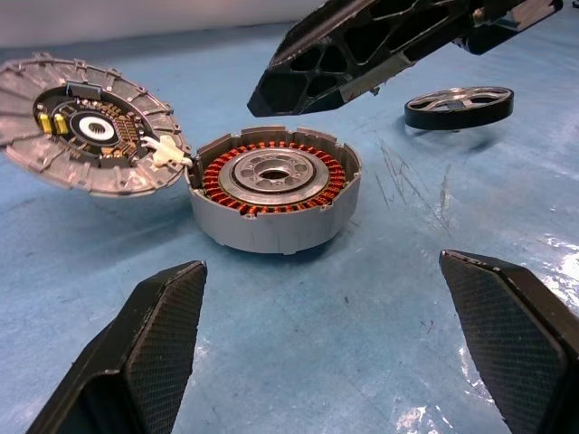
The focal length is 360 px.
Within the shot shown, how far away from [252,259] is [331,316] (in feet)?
0.157

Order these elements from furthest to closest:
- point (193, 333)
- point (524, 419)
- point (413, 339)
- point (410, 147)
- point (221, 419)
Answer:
point (410, 147) → point (413, 339) → point (221, 419) → point (193, 333) → point (524, 419)

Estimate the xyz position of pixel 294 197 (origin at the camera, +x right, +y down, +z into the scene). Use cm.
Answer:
(0.2, -1.1, 17.0)

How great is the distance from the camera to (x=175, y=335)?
0.081 metres

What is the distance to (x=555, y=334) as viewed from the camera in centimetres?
6.2

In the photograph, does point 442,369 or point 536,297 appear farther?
point 442,369

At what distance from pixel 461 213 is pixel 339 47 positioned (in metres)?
0.128

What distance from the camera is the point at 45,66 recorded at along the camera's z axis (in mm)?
166

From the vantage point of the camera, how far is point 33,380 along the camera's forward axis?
0.125 meters

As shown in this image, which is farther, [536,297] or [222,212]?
[222,212]

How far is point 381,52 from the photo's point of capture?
135mm

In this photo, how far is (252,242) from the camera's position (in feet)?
0.535

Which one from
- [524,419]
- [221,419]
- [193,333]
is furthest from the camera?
[221,419]

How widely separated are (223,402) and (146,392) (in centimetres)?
6.4

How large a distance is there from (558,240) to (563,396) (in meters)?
0.171

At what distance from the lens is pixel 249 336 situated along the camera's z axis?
0.466ft

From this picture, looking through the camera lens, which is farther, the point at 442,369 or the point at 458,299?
the point at 442,369

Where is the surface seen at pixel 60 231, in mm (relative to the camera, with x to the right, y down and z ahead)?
(-118, 6, 183)

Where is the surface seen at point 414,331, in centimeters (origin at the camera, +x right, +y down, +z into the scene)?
(5.2, 4.6, 14.8)

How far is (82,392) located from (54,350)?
97mm

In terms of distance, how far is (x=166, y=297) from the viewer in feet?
0.252

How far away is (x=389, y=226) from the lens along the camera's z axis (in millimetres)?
198

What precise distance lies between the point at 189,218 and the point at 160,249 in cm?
2.6
